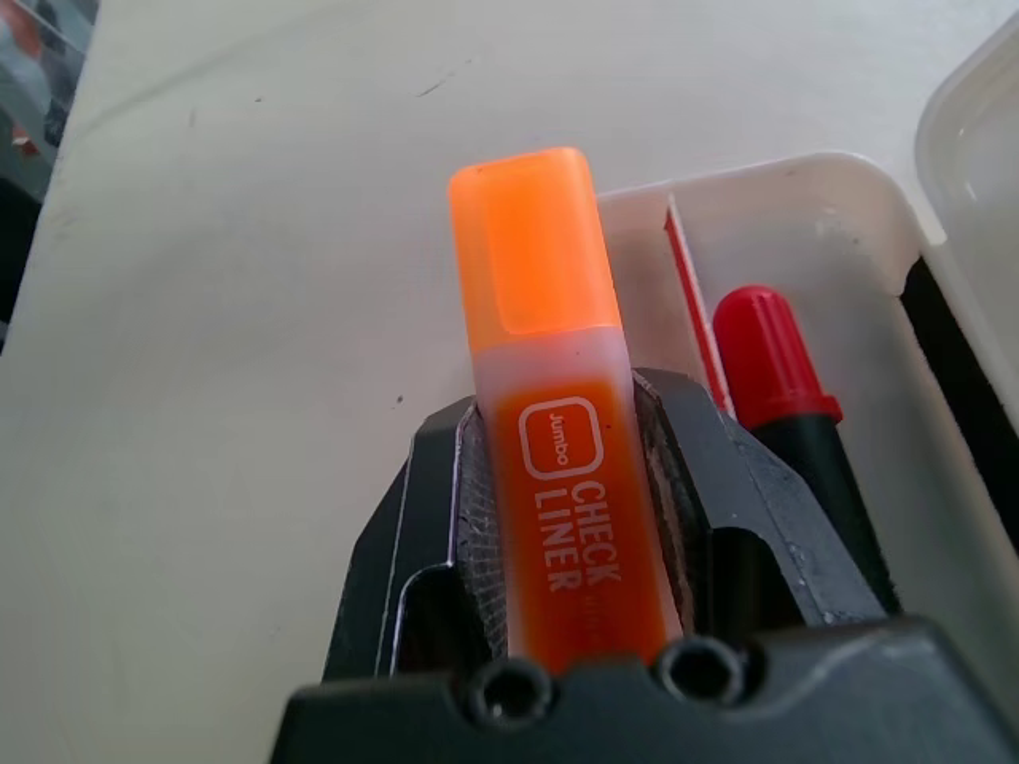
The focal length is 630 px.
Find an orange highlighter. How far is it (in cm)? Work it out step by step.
Pixel: (589, 592)
Edge pixels: (484, 421), (632, 400)
Span in the image = √((632 - 484)² + (421 - 400)²) = 149 px
True span ≈ 2.2 cm
Depth = focal length × true span / span in the image = 630 × 2.2 / 149 = 9.3 cm
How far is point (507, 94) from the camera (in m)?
0.195
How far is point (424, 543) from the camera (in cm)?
6.7
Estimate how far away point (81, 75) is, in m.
0.236
